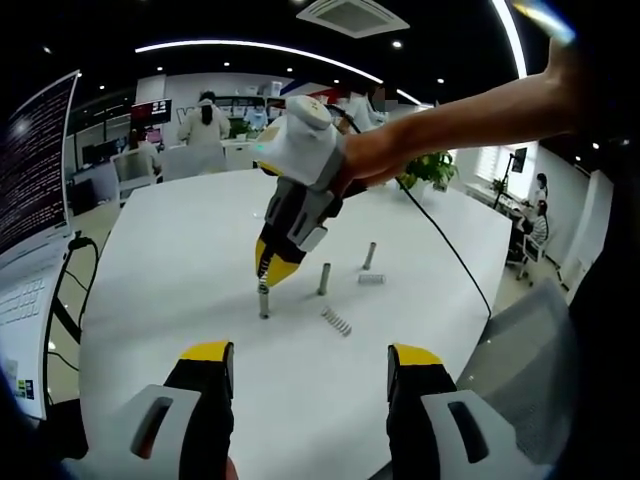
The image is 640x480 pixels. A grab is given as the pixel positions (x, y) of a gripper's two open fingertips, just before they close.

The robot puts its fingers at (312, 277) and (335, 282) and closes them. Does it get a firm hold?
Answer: Yes

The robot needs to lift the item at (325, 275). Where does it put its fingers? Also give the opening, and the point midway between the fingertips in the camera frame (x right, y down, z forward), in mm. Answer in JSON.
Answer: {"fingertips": [[320, 270], [328, 290]], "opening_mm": 48, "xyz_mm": [15, 49, 333]}

